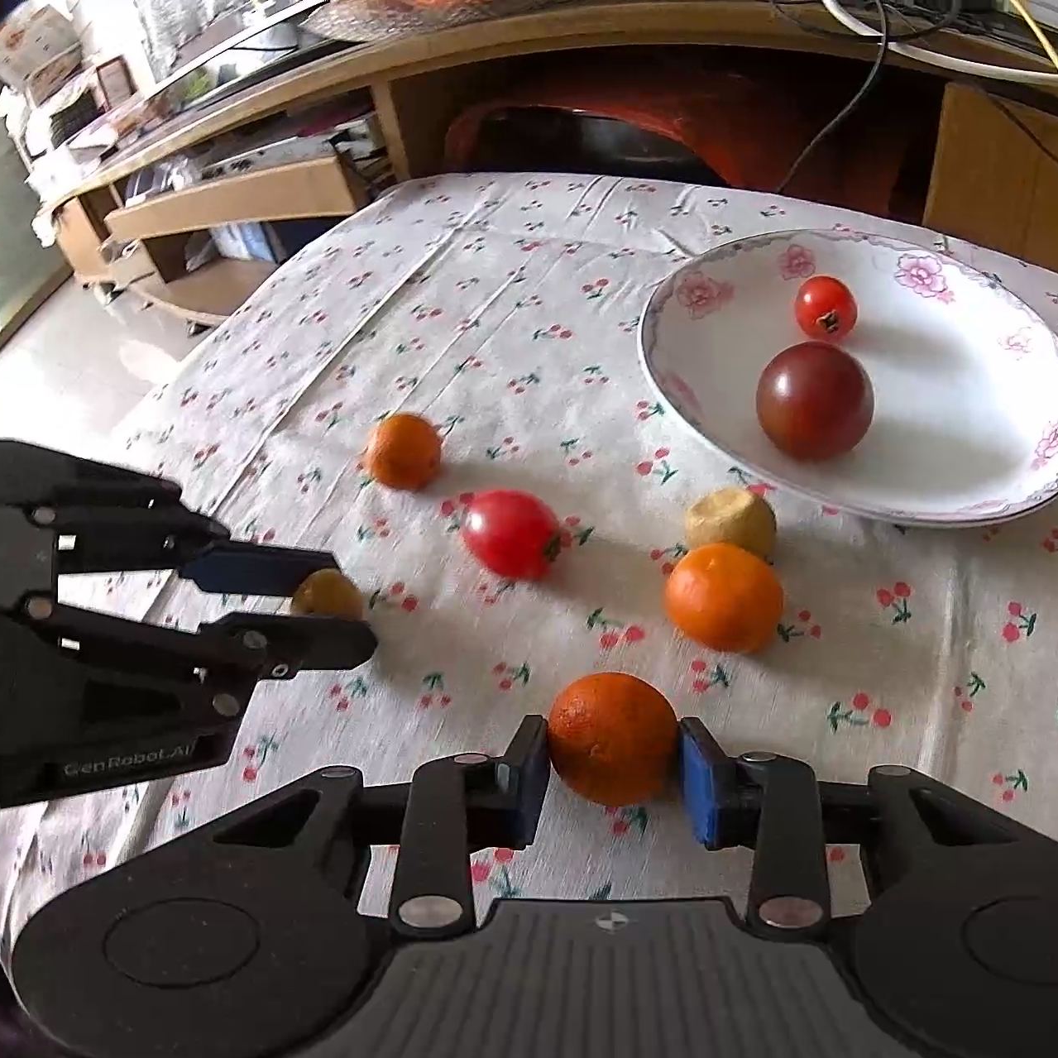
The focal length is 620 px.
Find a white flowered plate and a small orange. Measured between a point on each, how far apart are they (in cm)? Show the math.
White flowered plate: pixel (982, 423), depth ≈ 21.1 cm
Small orange: pixel (725, 599), depth ≈ 16.5 cm
Difference in the image plane ≈ 13.8 cm
Depth difference = 21.1 − 16.5 = 4.6 cm
Distance = √(difference in the image plane² + depth difference²) = √(13.8² + 4.6²) = 14.5 cm
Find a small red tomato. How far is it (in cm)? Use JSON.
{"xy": [825, 303], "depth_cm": 22.7}
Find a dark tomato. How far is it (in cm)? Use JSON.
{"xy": [811, 397], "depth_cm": 18.6}
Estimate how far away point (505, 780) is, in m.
0.10
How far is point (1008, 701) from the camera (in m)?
0.16
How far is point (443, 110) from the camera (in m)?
0.39
